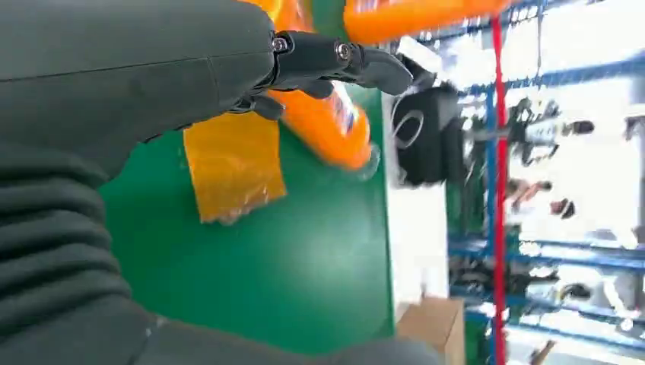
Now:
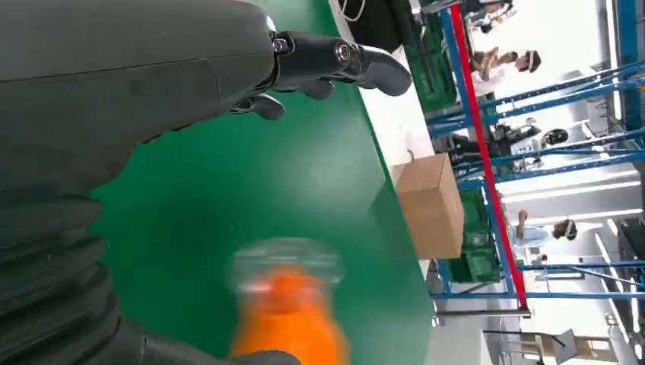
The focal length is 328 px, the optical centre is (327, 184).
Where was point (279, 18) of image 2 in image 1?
hidden
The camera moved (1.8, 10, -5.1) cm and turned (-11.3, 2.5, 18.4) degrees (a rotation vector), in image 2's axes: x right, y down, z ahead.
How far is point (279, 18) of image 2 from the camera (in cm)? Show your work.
In image 1: hidden, so can't triangulate
Depth by eye ≈ 50.9 cm
